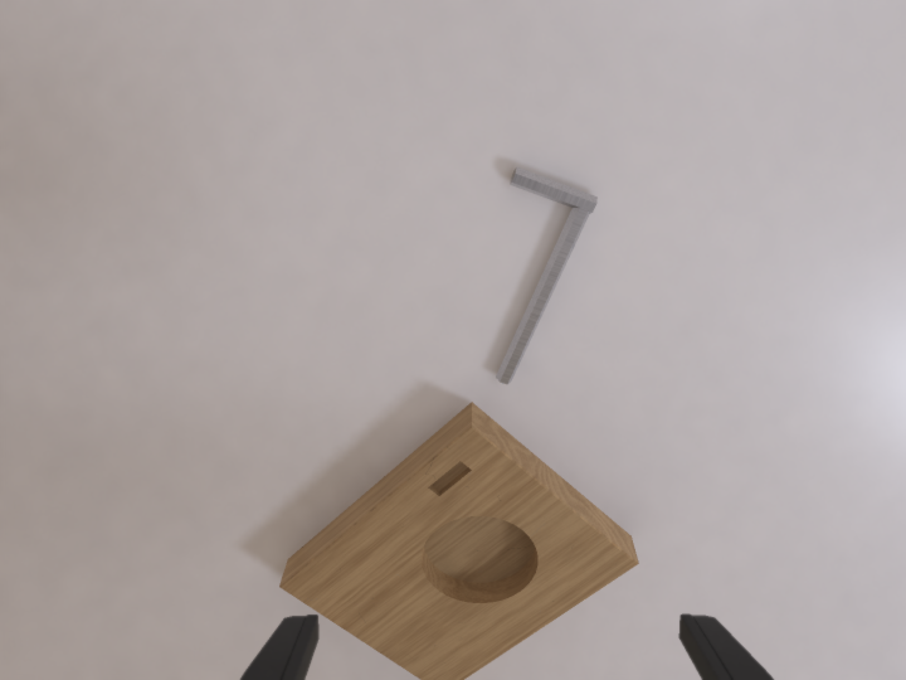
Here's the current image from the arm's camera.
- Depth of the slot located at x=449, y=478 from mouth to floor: 0.3 cm
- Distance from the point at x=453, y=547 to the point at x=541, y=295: 10.8 cm
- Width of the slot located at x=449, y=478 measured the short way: 0.5 cm
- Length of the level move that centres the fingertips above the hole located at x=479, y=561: 9.9 cm
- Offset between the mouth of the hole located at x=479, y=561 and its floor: 1.0 cm
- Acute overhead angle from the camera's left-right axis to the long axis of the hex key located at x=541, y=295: 70°
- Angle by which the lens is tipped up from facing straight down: 27°
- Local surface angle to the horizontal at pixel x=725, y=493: 0°
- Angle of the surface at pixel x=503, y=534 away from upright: 90°
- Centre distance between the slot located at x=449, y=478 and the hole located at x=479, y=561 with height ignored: 3.9 cm
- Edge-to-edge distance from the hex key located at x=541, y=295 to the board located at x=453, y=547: 1.4 cm
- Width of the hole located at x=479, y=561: 4.2 cm
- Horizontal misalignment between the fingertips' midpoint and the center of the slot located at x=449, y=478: 6.3 cm
